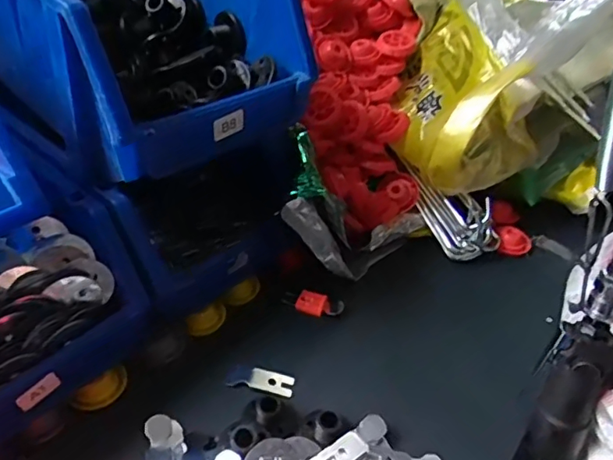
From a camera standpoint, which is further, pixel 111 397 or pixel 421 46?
pixel 421 46

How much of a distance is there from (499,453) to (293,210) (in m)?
0.281

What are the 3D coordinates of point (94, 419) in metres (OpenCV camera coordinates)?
(-0.172, 0.154, 0.437)

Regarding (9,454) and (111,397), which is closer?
(9,454)

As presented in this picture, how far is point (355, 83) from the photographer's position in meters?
0.646

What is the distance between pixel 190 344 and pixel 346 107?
0.312 metres

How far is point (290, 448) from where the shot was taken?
1.362 ft

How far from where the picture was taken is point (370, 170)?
65.5cm

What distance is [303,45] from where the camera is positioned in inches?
18.12

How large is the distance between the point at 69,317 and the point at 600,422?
1.384ft

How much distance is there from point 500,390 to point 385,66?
15.99 inches

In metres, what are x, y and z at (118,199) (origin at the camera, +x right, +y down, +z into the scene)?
(-0.148, -0.024, 0.423)

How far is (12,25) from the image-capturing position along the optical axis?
17.08 inches

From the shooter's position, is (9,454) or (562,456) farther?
(562,456)

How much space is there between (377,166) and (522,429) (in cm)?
33.1

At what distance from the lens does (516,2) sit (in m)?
0.721

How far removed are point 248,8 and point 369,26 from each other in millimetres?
257

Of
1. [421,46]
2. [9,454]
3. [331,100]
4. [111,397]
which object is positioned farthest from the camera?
[421,46]

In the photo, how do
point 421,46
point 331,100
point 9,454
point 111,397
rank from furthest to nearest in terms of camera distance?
1. point 421,46
2. point 331,100
3. point 111,397
4. point 9,454

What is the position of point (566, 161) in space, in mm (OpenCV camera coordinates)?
(321, -85, 662)

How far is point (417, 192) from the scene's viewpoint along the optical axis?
2.111 feet

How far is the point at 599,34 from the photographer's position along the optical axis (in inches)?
22.01

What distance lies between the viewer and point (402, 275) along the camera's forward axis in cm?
60.5
